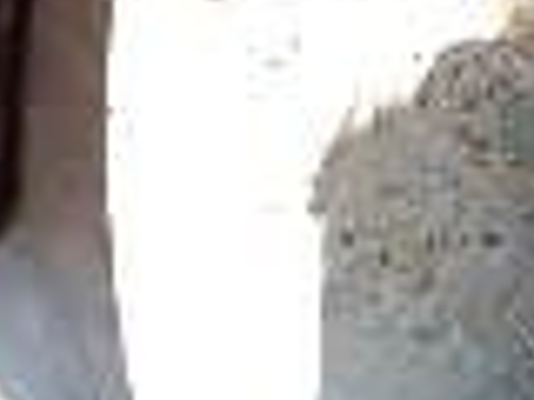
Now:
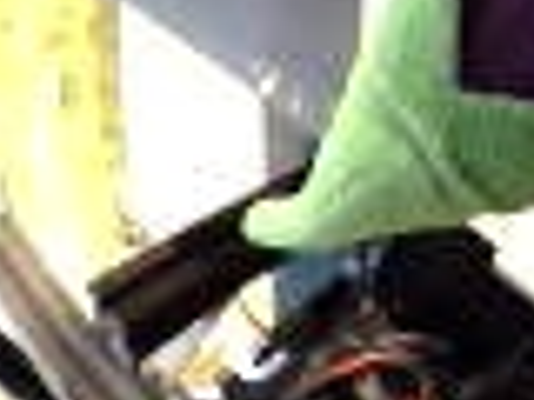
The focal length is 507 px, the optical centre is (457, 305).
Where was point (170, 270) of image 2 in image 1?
out of view
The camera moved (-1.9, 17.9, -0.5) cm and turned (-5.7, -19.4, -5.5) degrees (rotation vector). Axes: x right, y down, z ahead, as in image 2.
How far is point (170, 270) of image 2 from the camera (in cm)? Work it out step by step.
In image 1: out of view, so can't triangulate
Estimated depth ≈ 30.5 cm
